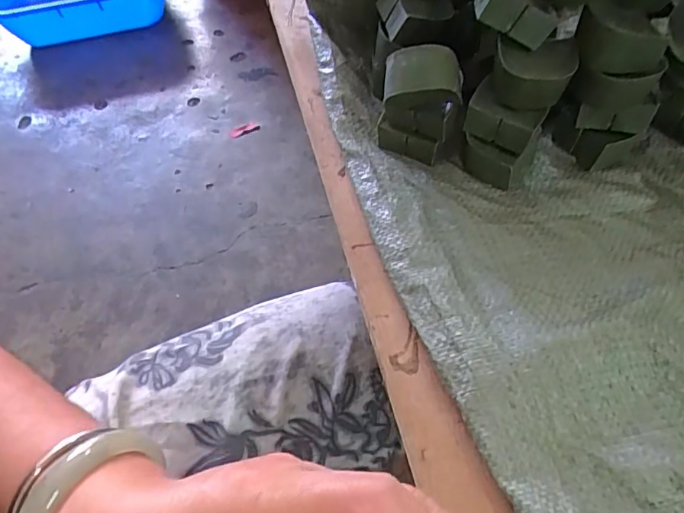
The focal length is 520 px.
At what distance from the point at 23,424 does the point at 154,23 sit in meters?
1.797

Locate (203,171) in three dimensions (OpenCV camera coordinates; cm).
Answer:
(-35.8, -22.0, 133.2)

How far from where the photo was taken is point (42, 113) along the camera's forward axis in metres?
1.502

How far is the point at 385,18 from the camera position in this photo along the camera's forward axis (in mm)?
374

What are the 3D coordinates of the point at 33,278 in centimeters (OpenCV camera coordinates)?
(-71.0, 5.0, 118.5)

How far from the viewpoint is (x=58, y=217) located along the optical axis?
4.187 ft

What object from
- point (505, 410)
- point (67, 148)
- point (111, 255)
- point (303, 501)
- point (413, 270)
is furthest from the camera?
point (67, 148)

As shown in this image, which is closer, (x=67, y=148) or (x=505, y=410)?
(x=505, y=410)

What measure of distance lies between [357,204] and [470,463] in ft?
0.578

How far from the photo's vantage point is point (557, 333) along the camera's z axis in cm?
27.2

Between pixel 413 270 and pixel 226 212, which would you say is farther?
pixel 226 212

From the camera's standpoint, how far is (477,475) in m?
0.252

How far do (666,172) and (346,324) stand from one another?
25.9 centimetres

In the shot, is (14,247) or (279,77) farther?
(279,77)

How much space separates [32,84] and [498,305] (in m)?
1.823

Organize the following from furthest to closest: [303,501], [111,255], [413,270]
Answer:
1. [111,255]
2. [413,270]
3. [303,501]

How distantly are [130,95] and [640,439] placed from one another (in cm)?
161.1

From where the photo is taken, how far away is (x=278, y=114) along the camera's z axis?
4.822 ft

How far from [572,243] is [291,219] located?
95.9cm

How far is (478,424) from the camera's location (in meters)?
0.252

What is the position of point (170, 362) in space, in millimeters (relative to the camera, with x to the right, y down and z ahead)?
(-141, 88, 424)

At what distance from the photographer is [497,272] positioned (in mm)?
306

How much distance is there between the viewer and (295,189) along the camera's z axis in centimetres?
127.1
